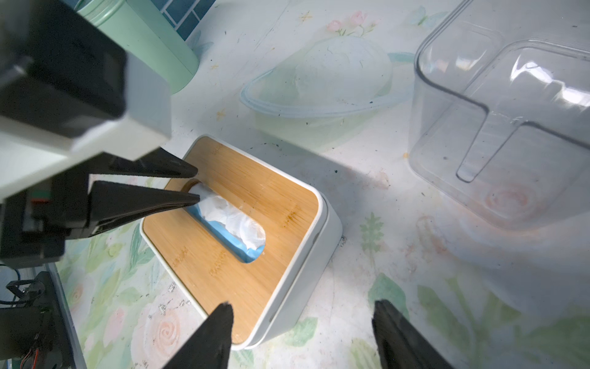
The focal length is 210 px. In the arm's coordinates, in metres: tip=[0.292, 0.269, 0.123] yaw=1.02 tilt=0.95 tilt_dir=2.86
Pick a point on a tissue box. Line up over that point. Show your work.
Tissue box: at (303, 280)
Going straight down, the gripper lands at: (342, 303)
Offset right in the image ≈ -0.022 m
Offset up in the image ≈ 0.015 m
Image right, in the arm's axes = (cos(yaw), sin(yaw)) = (cos(1.02), sin(1.02)) = (0.523, 0.852)
Image up, in the arm's axes = (-sin(yaw), cos(yaw)) = (-0.852, 0.523)
Move = offset right × image right + offset up × image up = -0.022 × (0.523, 0.852) + 0.015 × (-0.852, 0.523) = (-0.024, -0.011) m
New position = tip + move = (0.292, 0.269) + (-0.024, -0.011) = (0.268, 0.258) m
Distance to move = √((-0.024)² + (-0.011)²) = 0.026 m
Lined up to begin with (within 0.02 m)? 0.026 ≥ 0.02, so no
